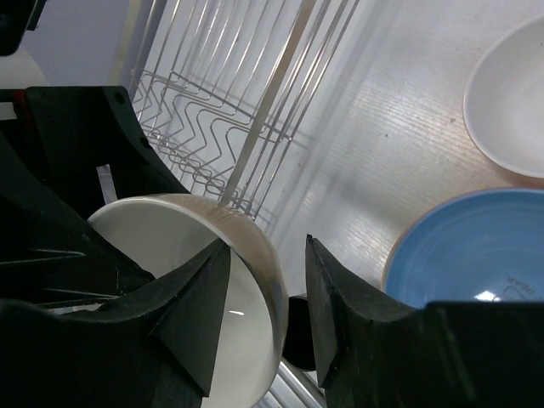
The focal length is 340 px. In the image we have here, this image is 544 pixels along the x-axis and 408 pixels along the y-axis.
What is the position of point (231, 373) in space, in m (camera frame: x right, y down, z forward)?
(-0.023, 0.084, 0.163)

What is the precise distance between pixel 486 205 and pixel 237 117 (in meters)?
0.335

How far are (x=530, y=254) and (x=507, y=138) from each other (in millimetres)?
97

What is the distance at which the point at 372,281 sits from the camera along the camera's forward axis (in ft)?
1.157

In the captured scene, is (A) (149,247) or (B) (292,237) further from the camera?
(B) (292,237)

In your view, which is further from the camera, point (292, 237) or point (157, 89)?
point (157, 89)

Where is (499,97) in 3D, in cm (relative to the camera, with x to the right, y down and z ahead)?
(18.1, -8.6, 26.9)

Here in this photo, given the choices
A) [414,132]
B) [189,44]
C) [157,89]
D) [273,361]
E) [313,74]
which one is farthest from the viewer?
[157,89]

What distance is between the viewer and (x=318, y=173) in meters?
0.397

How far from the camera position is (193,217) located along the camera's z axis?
0.133 metres

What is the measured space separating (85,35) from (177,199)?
1.975 feet

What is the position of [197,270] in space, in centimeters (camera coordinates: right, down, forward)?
(-2.4, 2.0, 9.9)

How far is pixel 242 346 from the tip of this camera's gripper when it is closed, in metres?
0.058

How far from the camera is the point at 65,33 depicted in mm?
556

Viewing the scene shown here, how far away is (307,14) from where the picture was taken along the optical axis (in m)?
0.296

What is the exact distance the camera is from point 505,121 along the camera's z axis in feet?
0.926

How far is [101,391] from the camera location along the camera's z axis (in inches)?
1.93

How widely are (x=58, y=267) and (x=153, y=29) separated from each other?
614 mm

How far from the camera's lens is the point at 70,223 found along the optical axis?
144 mm

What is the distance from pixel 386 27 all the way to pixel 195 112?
0.312 meters

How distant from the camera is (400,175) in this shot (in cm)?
33.9

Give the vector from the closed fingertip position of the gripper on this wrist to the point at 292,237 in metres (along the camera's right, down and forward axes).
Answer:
(0.023, 0.025, 0.267)

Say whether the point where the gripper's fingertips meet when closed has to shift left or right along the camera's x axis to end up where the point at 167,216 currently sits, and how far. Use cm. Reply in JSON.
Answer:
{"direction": "left", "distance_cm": 4.7}

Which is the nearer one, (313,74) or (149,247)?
(149,247)

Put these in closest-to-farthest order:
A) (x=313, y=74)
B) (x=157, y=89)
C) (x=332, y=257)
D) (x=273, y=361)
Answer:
(x=332, y=257) → (x=273, y=361) → (x=313, y=74) → (x=157, y=89)

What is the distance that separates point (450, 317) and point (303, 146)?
38.7cm

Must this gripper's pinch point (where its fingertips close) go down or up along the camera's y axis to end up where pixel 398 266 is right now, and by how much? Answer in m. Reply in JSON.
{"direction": "down", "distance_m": 0.041}
